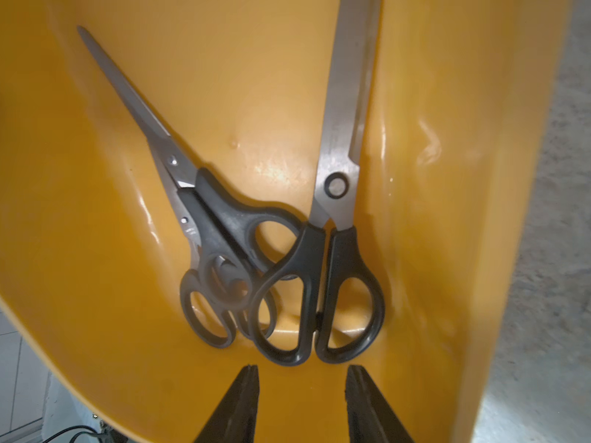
lateral and vertical TCP move to the black-handled scissors @ <358, 16>: 16 mm right, 109 mm up.
